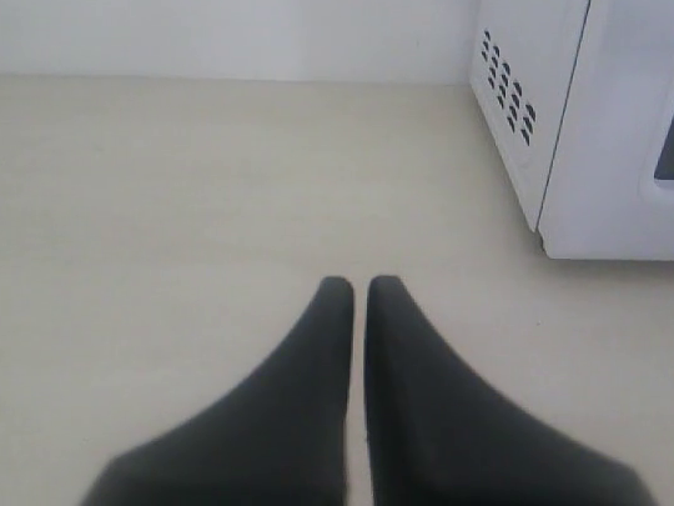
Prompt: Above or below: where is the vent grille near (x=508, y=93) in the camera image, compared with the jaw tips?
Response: Above.

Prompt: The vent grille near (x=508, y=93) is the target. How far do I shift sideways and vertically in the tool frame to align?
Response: Right by 0.110 metres, down by 0.036 metres.

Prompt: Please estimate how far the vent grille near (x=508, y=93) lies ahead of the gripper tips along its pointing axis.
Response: 0.380 metres.

